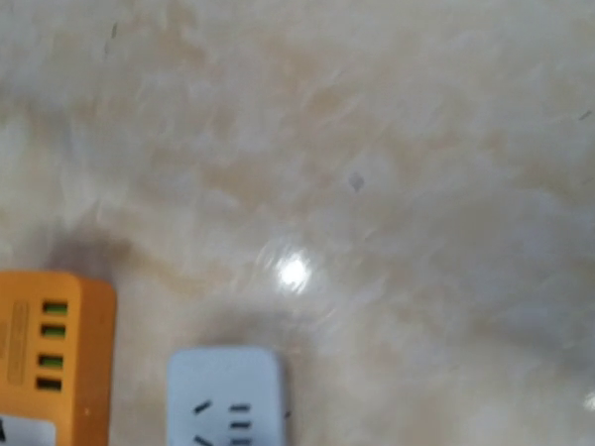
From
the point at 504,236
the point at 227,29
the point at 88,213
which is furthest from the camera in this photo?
the point at 227,29

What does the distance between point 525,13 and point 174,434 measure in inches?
10.31

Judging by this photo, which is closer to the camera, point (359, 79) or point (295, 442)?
point (295, 442)

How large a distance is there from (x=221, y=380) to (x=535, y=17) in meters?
0.235

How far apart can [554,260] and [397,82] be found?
4.38 inches

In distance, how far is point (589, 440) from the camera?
0.189 m

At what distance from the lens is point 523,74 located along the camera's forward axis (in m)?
0.234

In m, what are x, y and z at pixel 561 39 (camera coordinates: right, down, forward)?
(0.138, -0.096, 0.238)

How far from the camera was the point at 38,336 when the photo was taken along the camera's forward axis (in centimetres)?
19.0

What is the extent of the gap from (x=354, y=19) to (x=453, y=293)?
0.481 feet

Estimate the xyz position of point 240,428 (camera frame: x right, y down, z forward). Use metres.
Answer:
(-0.021, 0.076, 0.178)

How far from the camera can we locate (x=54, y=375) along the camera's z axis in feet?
0.606

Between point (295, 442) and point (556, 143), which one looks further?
point (556, 143)

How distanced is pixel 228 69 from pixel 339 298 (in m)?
0.127

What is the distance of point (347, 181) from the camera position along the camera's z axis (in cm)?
22.8

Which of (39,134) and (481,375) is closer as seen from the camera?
(481,375)

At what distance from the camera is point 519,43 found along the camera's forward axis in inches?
9.41

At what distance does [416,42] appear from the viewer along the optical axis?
0.801 ft

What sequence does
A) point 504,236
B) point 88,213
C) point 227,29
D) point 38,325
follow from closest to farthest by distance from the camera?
point 38,325, point 504,236, point 88,213, point 227,29

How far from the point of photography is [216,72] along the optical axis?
0.819 ft

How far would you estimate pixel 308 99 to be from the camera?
0.790ft

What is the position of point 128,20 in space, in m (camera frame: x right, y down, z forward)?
(-0.095, -0.114, 0.265)

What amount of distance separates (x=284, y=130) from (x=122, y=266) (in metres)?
0.099
